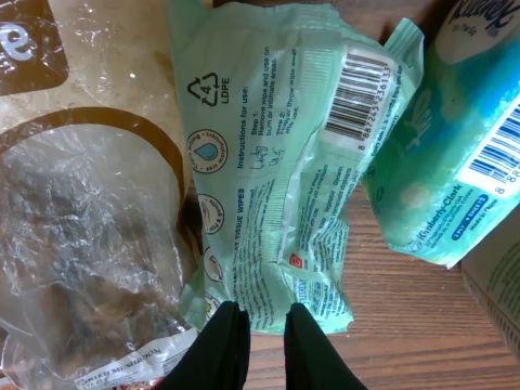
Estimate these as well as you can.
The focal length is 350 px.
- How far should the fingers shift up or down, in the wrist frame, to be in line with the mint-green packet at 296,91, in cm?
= up: 5.5
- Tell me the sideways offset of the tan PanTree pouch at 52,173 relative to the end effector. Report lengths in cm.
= left: 6.9
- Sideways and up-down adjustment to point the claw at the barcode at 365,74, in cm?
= right: 2.9; up: 6.0
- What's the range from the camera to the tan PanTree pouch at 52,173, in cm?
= 11.7
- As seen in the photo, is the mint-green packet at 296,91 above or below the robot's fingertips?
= above
